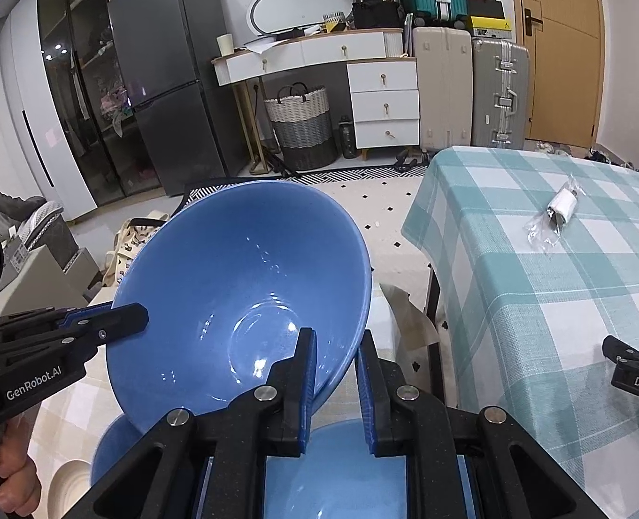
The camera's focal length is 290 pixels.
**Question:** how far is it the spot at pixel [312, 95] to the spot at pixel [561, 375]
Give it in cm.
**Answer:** 145.2 cm.

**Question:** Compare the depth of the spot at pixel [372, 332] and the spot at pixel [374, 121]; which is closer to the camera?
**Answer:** The spot at pixel [372, 332].

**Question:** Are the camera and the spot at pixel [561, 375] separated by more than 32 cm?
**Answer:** Nope.

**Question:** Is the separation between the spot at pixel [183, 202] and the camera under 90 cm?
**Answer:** Nope.

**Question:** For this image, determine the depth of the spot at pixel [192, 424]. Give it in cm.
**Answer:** 6.2 cm.

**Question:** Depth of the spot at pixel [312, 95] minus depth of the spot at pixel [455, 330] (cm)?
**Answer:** 90.1 cm.

